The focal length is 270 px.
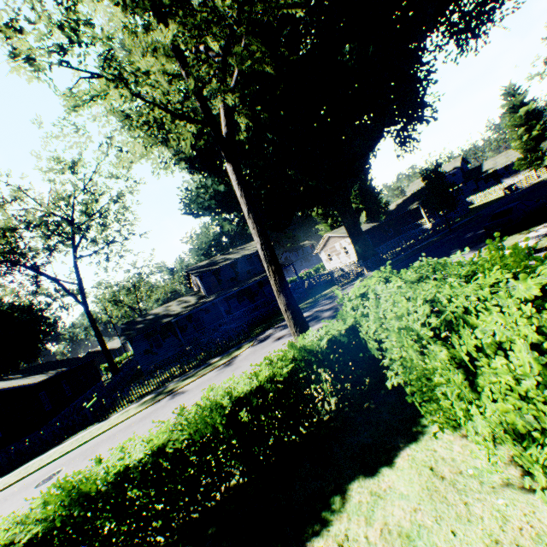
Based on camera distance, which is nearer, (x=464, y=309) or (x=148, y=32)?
(x=464, y=309)

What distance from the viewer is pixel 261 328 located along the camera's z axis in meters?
26.3

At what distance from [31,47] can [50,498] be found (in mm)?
9506

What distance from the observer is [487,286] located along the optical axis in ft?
12.5

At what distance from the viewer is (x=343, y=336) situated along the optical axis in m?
6.82

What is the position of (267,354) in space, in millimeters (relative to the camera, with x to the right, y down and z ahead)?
(-383, 4831, 16359)

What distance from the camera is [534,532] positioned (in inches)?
129

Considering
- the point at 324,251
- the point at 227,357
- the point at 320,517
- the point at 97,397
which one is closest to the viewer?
the point at 320,517

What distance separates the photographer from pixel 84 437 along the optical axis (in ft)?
55.1

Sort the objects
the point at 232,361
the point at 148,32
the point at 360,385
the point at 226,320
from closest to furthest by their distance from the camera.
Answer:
the point at 360,385, the point at 148,32, the point at 232,361, the point at 226,320

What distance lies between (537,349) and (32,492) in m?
18.7

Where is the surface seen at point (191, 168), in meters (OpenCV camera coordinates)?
(-8.23, -10.45, 27.30)

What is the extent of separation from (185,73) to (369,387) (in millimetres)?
11960

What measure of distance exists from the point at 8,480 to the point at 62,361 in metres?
24.3

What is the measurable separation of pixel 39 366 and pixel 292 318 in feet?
123

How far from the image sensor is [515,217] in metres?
16.9

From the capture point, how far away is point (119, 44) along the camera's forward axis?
22.0 metres

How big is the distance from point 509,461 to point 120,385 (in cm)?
3344

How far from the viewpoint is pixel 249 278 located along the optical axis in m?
35.7

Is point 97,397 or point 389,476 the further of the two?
point 97,397

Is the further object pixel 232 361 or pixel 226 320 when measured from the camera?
pixel 226 320

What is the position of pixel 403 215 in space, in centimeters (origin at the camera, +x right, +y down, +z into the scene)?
(2228, -986, 4675)

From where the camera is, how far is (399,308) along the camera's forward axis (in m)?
4.66
